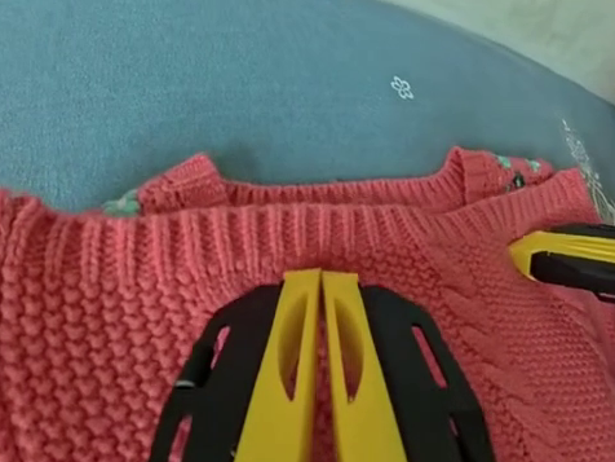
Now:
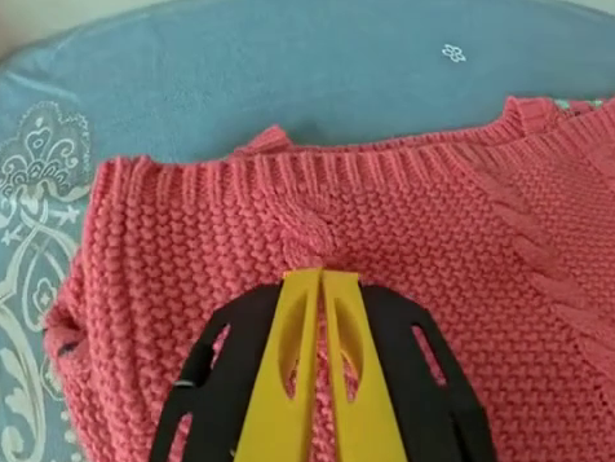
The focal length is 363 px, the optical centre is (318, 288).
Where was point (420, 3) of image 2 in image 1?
[373, 22]
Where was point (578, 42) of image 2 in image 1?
[514, 91]
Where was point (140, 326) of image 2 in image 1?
[28, 459]
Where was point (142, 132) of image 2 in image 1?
[22, 133]
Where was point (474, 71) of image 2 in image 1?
[421, 112]
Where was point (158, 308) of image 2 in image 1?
[49, 430]
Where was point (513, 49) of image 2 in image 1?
[458, 92]
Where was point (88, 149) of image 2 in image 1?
out of view
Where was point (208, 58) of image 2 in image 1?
[122, 42]
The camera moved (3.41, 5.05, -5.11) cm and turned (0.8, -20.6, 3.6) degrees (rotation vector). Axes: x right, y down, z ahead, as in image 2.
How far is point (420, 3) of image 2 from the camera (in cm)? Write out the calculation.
Same point in image 1: (373, 22)
Lens distortion: too large to triangulate
Depth by eye ≈ 35.1 cm
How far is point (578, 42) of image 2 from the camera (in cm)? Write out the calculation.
Same point in image 1: (514, 91)
Lens distortion: too large to triangulate
Depth by eye ≈ 37.8 cm
